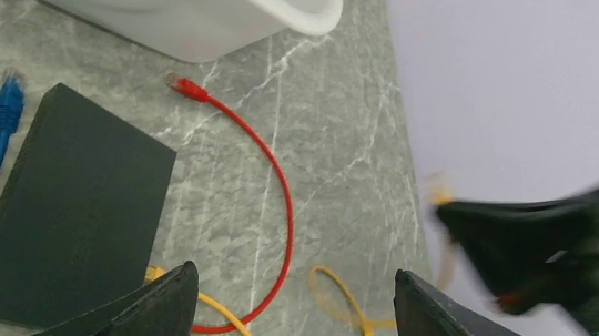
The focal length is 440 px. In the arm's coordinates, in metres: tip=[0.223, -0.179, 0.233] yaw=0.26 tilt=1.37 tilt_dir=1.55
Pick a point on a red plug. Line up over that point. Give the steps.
Red plug: pixel (192, 90)
Going straight down, the gripper lands at: (41, 318)
Error right in the image ≈ 0.089 m
Error up in the image ≈ 0.222 m
Image right, in the arm's axes = (cos(yaw), sin(yaw)) = (cos(0.26), sin(0.26)) = (0.966, 0.257)
Image up, in the arm's axes = (-sin(yaw), cos(yaw)) = (-0.257, 0.966)
Move = error right × image right + error up × image up = 0.089 × (0.966, 0.257) + 0.222 × (-0.257, 0.966) = (0.029, 0.237) m
Target = tip + move = (0.223, -0.179) + (0.029, 0.237) = (0.252, 0.058) m
Distance to move = √(0.029² + 0.237²) = 0.239 m
Lined up already (within 0.02 m)? 0.239 ≥ 0.02, so no
